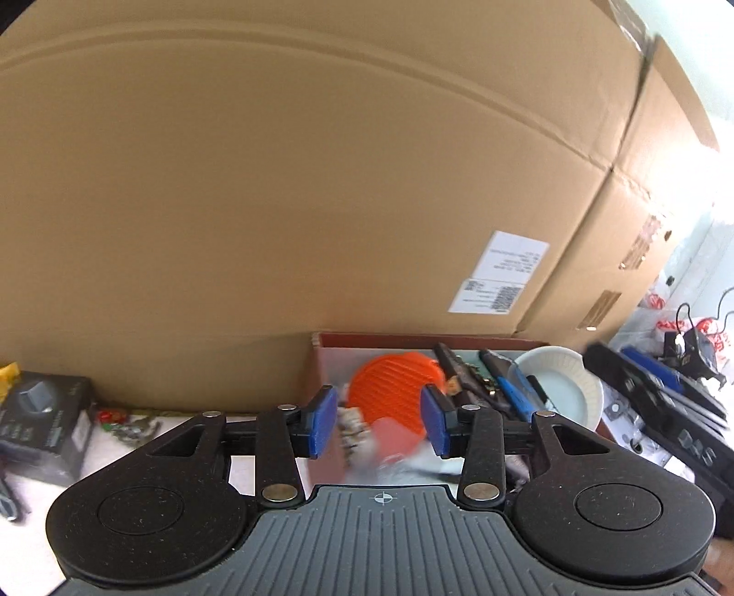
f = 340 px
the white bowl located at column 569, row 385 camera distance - 33.3 cm.
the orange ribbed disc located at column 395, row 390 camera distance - 24.7 cm.
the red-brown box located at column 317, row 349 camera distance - 26.7 cm.
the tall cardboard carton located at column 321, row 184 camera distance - 20.2 cm.
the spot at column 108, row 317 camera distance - 20.6 cm.
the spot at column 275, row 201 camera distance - 19.9 cm.
